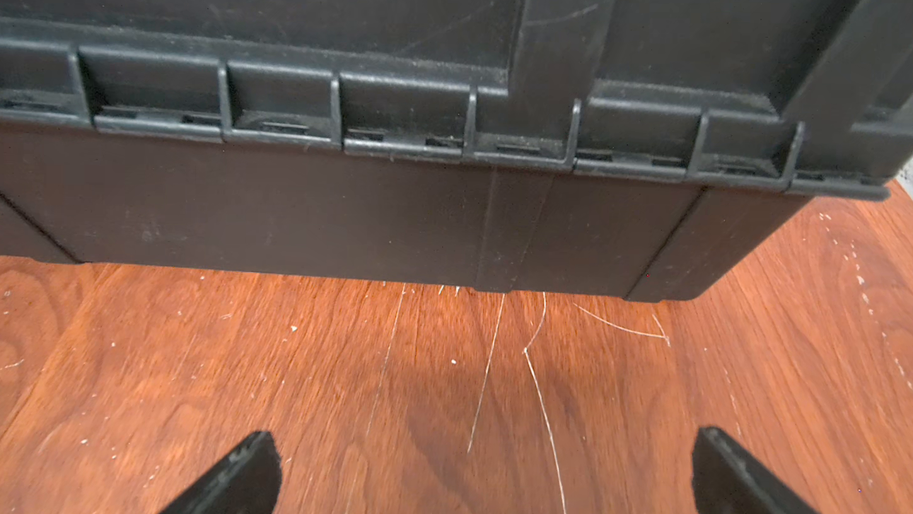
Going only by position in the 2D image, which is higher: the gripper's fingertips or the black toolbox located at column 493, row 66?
In the 2D image, the black toolbox located at column 493, row 66 appears higher than the gripper's fingertips.
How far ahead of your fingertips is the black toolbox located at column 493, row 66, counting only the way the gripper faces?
Estimated 3.9 cm.
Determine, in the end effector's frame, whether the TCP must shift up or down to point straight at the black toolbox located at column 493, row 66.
You'd move up.
